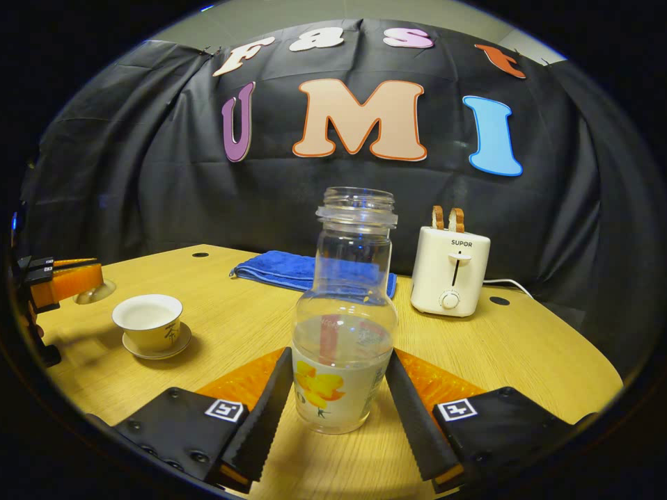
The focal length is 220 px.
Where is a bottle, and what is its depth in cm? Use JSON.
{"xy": [346, 313], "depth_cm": 9.7}
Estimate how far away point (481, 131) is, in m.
0.397
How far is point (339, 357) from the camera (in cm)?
9.2
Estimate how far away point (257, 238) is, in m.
0.649
